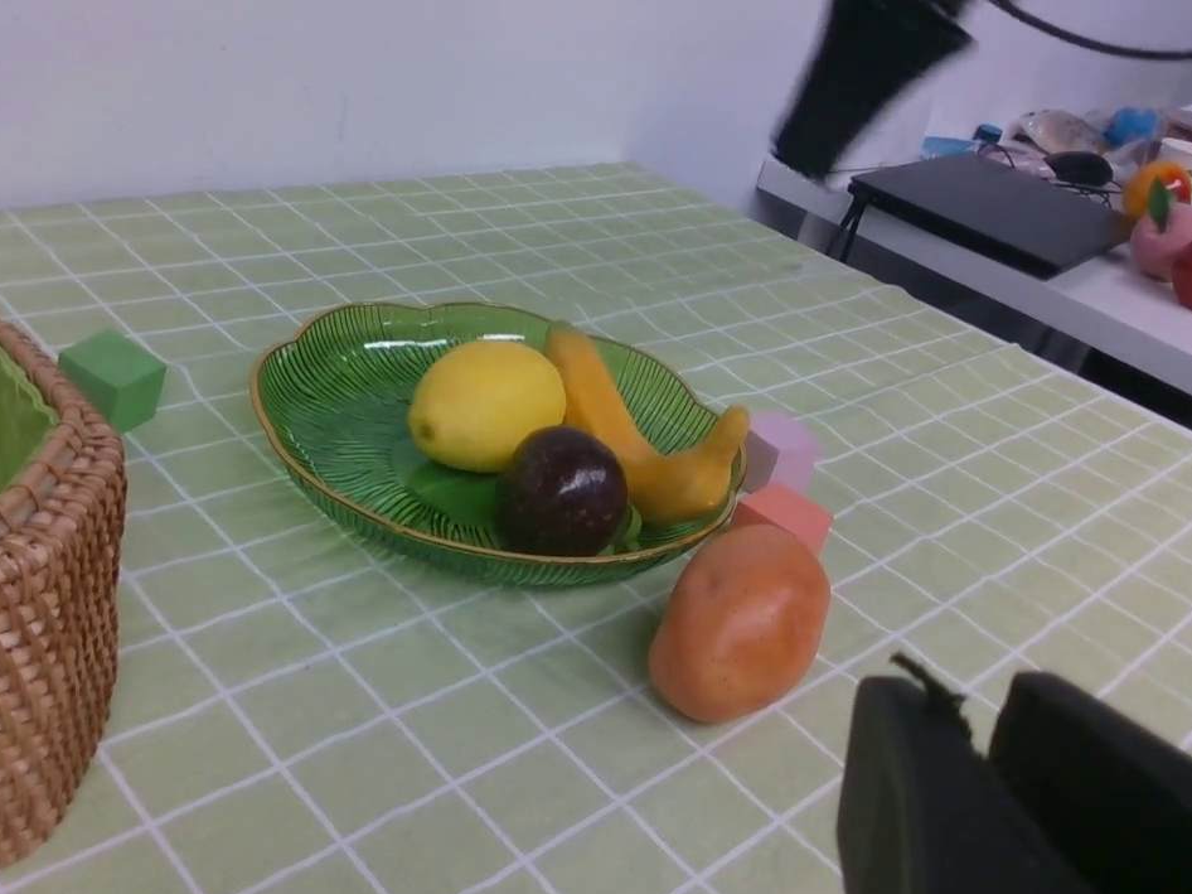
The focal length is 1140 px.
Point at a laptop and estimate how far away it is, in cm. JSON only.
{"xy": [988, 206], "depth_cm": 122.1}
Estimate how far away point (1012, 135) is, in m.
1.645
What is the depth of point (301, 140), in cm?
85.2
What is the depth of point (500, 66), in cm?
94.4
